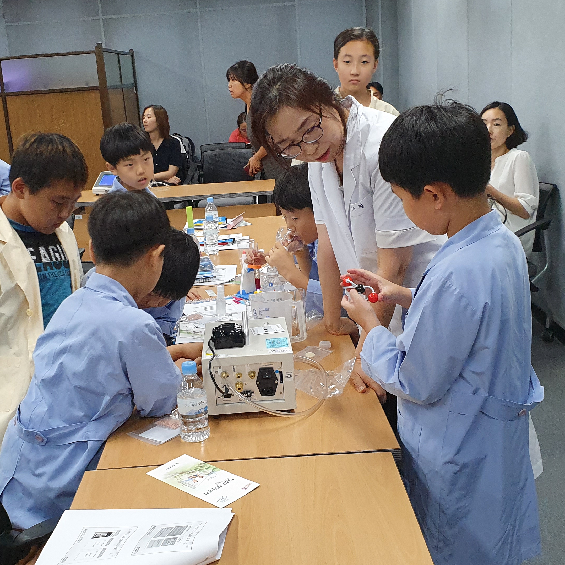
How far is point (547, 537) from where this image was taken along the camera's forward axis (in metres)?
2.28

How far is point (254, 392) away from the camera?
64.7 inches

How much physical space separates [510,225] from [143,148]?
2105 mm

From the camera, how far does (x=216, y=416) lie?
1.67 meters

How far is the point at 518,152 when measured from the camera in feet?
12.5

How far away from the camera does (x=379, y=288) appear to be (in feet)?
5.56

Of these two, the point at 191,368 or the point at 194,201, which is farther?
the point at 194,201

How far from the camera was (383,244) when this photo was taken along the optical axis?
1.80 metres

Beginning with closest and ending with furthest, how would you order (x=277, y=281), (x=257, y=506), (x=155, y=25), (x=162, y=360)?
(x=257, y=506), (x=162, y=360), (x=277, y=281), (x=155, y=25)

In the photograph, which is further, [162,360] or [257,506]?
[162,360]

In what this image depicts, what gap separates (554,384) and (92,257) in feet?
8.24

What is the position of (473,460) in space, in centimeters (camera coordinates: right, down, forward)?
(39, 36, 138)

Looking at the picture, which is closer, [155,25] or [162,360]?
[162,360]

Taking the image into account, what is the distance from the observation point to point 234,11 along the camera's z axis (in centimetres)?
826

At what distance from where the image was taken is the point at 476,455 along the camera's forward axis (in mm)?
1375

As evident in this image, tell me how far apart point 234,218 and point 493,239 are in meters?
3.30

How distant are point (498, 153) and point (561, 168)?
37 centimetres

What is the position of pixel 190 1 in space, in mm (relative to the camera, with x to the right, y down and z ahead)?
(-1123, -3412, 8206)

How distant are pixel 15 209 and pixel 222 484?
120cm

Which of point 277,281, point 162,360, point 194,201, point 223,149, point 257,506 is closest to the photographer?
point 257,506

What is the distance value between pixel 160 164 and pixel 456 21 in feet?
9.30

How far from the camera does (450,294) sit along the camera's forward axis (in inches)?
51.0

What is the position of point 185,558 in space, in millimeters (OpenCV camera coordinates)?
(-162, 463, 1107)
